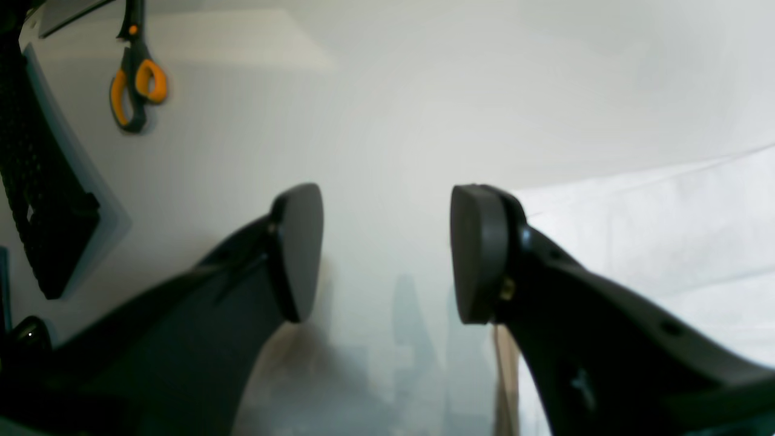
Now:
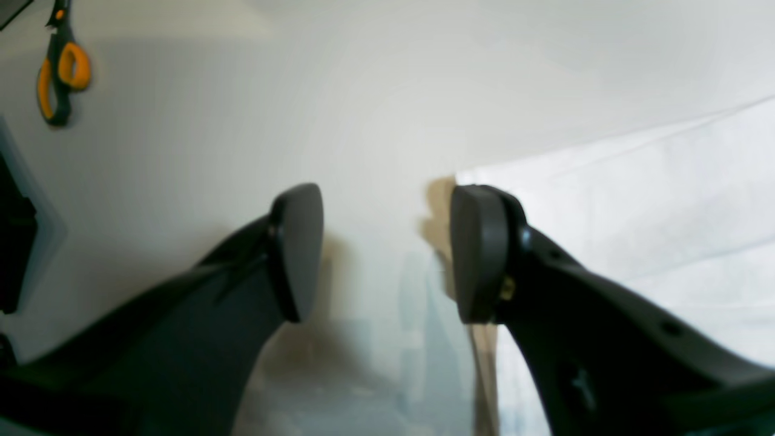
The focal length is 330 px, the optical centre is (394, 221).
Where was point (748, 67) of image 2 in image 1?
[753, 120]
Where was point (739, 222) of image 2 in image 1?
[745, 252]
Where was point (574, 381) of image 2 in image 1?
on the gripper
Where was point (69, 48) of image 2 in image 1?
[147, 65]
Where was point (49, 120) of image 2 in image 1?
[124, 126]
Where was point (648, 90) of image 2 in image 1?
[665, 134]
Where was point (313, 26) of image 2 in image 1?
[370, 62]
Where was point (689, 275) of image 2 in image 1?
[699, 297]
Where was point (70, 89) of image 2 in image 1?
[146, 101]
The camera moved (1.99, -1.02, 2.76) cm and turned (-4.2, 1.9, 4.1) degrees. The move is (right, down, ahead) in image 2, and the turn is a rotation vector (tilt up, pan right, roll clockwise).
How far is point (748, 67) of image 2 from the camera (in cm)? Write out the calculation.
Match in image 1: (753, 120)
Lens distortion: too large to triangulate
Estimated depth ≈ 15.7 cm
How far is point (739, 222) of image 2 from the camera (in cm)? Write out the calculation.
Match in image 1: (745, 252)
Lens distortion: too large to triangulate
Estimated depth ≈ 15.7 cm
